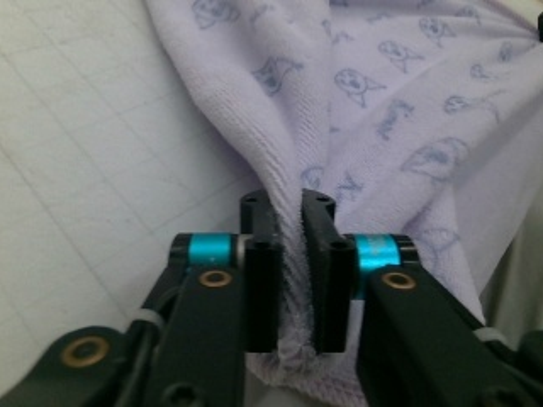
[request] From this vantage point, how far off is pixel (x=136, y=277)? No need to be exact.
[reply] 10 centimeters.
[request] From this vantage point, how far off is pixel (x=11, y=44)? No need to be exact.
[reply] 14 centimeters.
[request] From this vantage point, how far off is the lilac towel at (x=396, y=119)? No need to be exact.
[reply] 16 centimeters.
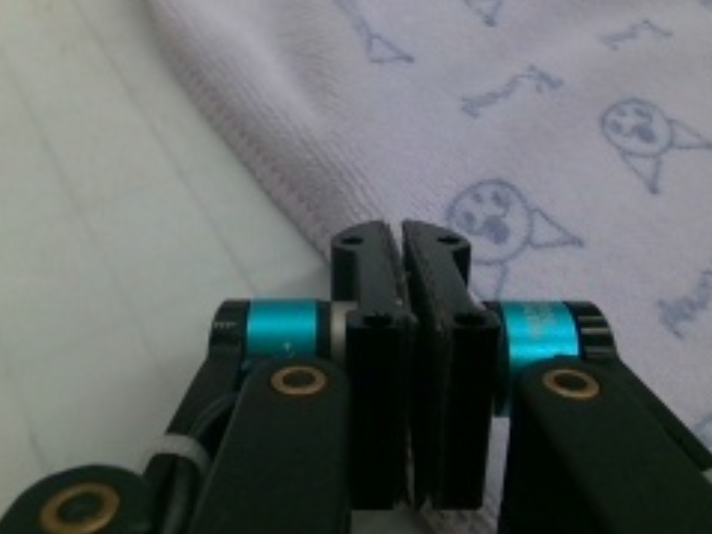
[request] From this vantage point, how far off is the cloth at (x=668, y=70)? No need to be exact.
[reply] 17 centimeters.
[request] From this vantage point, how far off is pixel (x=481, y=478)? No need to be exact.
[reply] 8 centimeters.
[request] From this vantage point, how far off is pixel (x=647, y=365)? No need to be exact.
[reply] 10 centimeters.
